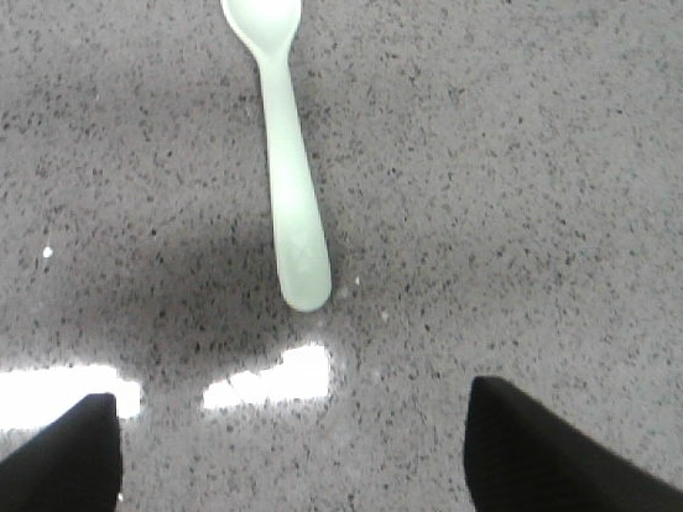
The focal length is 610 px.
### The spoon within 32 cm of the fingers' ends? Return a boolean.
True

